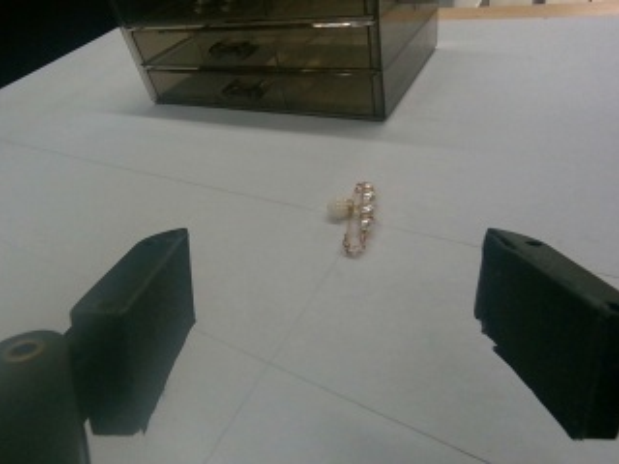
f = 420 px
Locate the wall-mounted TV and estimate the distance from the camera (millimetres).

I can't spot any wall-mounted TV.

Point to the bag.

I can't spot any bag.

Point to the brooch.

column 356, row 217

